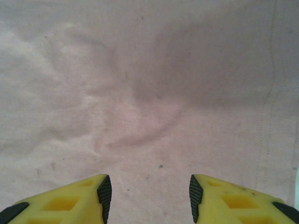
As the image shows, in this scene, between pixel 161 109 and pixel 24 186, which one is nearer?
pixel 161 109

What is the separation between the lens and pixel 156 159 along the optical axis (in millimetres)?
175

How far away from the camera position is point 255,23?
15.5cm

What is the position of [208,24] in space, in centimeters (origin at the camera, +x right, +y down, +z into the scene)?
(5.2, -7.9, 16.1)

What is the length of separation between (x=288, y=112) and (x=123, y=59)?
0.501 ft

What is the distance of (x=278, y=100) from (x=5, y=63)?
27.3cm

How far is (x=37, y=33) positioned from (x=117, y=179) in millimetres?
170

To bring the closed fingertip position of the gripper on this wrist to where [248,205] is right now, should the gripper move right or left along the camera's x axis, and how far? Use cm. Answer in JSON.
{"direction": "right", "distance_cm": 3.6}

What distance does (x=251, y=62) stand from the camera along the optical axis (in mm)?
158

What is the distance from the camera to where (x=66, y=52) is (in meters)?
0.184

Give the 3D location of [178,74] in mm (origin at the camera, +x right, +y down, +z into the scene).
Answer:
(26, -36, 168)

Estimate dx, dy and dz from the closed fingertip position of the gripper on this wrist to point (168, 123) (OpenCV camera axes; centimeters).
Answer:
(1.7, -2.7, 7.9)

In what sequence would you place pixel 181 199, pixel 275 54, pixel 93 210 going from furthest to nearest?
pixel 181 199 > pixel 275 54 > pixel 93 210

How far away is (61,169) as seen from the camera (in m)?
0.191

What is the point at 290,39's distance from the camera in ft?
0.497

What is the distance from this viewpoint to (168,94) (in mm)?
170

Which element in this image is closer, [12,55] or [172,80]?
[172,80]

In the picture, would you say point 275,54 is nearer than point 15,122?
Yes

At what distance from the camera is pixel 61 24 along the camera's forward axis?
0.183 m

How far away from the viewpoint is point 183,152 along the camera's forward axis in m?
0.172

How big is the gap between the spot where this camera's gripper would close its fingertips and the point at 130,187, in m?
0.096

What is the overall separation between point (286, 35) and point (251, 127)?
0.269 ft

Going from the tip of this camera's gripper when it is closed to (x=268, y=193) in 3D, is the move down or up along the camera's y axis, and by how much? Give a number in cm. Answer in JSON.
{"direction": "down", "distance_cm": 3.6}

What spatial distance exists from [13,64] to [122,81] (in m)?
0.122

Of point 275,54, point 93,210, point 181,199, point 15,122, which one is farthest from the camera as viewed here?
point 15,122

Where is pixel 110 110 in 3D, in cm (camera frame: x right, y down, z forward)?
(-3.8, -0.4, 17.9)

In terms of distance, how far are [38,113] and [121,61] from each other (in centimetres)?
10.4
